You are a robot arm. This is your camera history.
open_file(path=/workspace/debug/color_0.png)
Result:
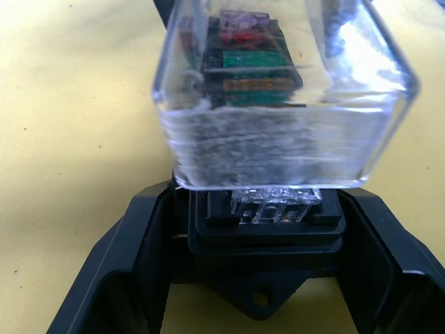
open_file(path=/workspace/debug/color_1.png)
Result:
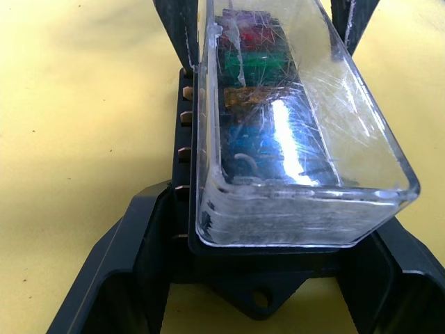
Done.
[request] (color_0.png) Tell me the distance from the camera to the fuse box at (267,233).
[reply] 6.6 cm
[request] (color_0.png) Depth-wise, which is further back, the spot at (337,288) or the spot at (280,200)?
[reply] The spot at (337,288)
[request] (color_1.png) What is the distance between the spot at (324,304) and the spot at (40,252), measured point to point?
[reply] 9.0 cm
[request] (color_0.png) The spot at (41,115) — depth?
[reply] 12.1 cm
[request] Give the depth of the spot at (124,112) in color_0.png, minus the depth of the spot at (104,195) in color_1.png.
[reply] 2.5 cm
